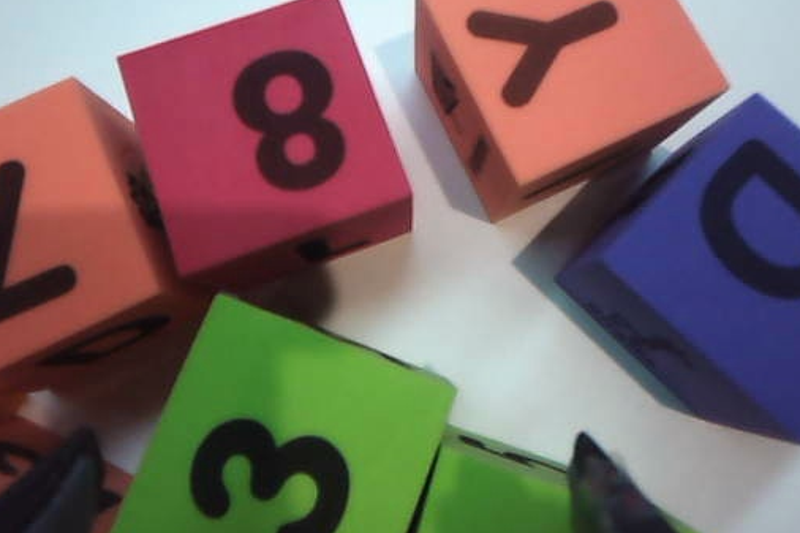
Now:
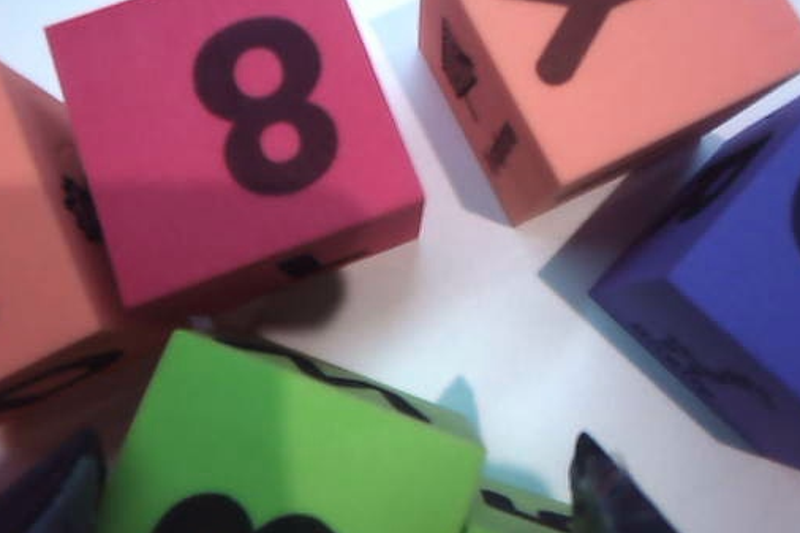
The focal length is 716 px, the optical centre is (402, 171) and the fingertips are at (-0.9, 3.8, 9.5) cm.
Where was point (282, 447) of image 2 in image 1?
[298, 384]
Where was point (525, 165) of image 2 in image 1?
[496, 171]
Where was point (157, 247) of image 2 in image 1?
[204, 230]
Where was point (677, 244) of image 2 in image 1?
[612, 235]
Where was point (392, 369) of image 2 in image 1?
[390, 340]
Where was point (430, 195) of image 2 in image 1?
[419, 193]
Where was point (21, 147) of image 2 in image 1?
[98, 151]
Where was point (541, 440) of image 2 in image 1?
[512, 400]
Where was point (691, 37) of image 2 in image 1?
[625, 70]
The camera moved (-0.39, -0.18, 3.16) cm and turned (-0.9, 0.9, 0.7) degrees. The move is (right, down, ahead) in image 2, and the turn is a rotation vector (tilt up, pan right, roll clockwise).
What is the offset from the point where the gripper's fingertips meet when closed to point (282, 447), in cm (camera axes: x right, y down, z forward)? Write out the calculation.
Match in image 1: (298, 384)
Lens distortion: small
With the camera's turn undone = (298, 384) rotated by (0.9, -0.9, -0.7) degrees = (290, 374)
Disparity in y = 374 - 447 = -73 px
Pixels from centre = 374 - 171 = 203 px
Depth = (focal length * move down - pixels from centre * move ahead) / disparity = (716 * (-0.18) - 203 * 3.16) / (-73) = (-128.88 - 641.48) / (-73) = -770.36 / (-73) = 10.6 cm
Right of the camera = (x - centre x) * depth / focal length = (282 - 402) * 10.6 / 716 = -1.8 cm
Down from the camera = (y - centre y) * depth / focal length = (447 - 171) * 10.6 / 716 = 4.1 cm
Offset = (right, down, depth) - fingertips = (-1.8, 4.1, 10.6) - (-0.9, 3.8, 9.5) = (-0.9, 0.3, 1.1) cm
Is that point where the fingertips would close? maybe
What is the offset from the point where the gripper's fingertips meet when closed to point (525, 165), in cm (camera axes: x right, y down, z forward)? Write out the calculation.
Match in image 1: (496, 171)
Lens distortion: small
With the camera's turn undone = (496, 171) rotated by (0.9, -0.9, -0.7) degrees = (485, 159)
Disparity in x = 485 - 525 = -40 px
Pixels from centre = 485 - 402 = 83 px
Depth = (focal length * move right - pixels from centre * move ahead) / disparity = (716 * (-0.39) - 83 * 3.16) / (-40) = (-279.24 - 262.28) / (-40) = -541.52 / (-40) = 13.5 cm
Right of the camera = (x - centre x) * depth / focal length = (525 - 402) * 13.5 / 716 = 2.3 cm
Down from the camera = (y - centre y) * depth / focal length = (165 - 171) * 13.5 / 716 = -0.1 cm
Offset = (right, down, depth) - fingertips = (2.3, -0.1, 13.5) - (-0.9, 3.8, 9.5) = (3.2, -3.9, 4.0) cm
Is that point where the fingertips would close? no
